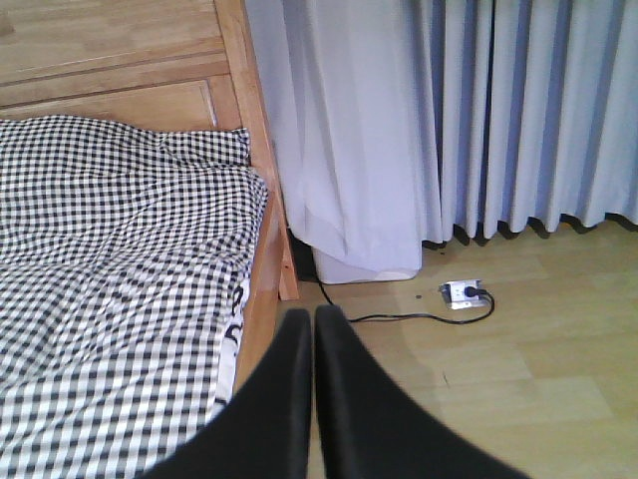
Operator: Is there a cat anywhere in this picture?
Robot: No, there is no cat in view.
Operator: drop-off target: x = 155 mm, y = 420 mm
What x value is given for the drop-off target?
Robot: 155 mm
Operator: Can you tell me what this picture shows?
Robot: It shows a bedroom corner with a checked cover on a wooden bed, pale curtains, and a small white device with a black cable on the floor.
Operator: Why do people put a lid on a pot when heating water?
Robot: A lid traps heat and steam, so the water boils sooner.
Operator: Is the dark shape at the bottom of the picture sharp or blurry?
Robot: Blurry
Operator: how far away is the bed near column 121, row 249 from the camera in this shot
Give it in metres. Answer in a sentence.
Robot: The estimated depth of the bed near column 121, row 249 from the camera is 0.99m.
